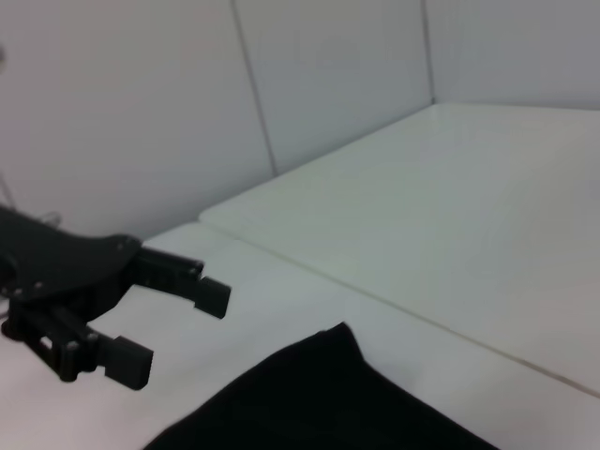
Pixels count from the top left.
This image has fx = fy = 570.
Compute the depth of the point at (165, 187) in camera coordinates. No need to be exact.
91 centimetres.
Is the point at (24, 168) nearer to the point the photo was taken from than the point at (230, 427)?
No.
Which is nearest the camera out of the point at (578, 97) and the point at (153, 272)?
The point at (153, 272).
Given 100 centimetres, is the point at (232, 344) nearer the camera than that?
Yes.
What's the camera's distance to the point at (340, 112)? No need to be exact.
105 centimetres.
